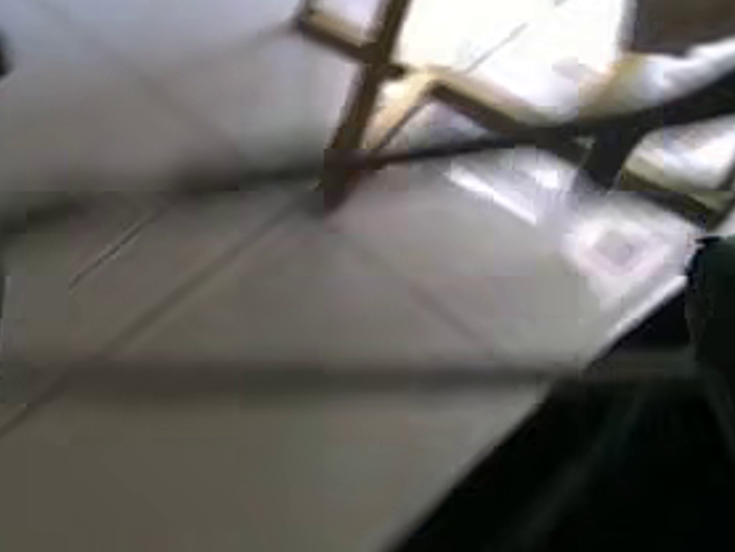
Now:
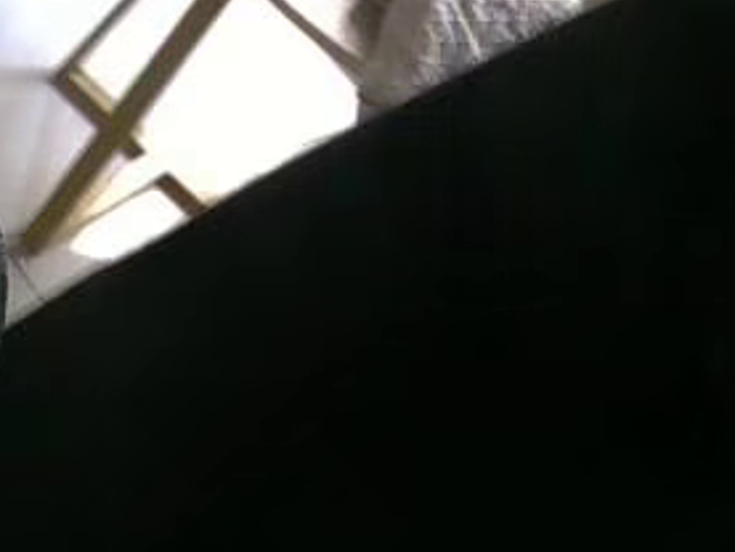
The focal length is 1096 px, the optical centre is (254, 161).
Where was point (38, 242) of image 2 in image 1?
[335, 195]
